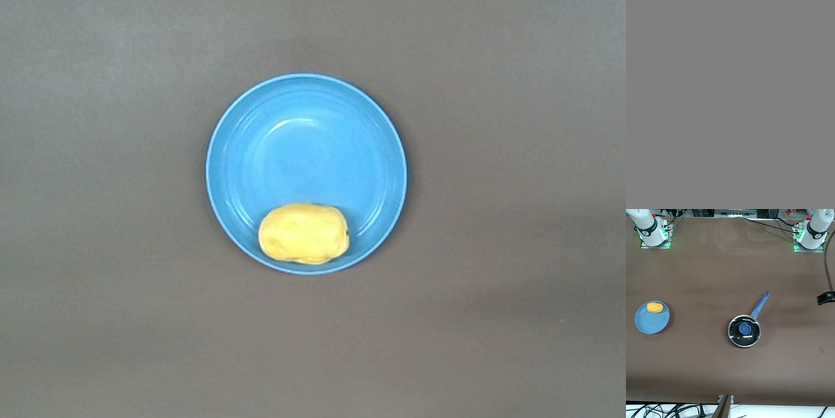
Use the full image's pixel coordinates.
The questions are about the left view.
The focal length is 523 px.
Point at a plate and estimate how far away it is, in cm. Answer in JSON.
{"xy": [307, 136], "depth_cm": 52.4}
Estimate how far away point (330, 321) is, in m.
0.578
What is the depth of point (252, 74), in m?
0.511
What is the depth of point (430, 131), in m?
0.528
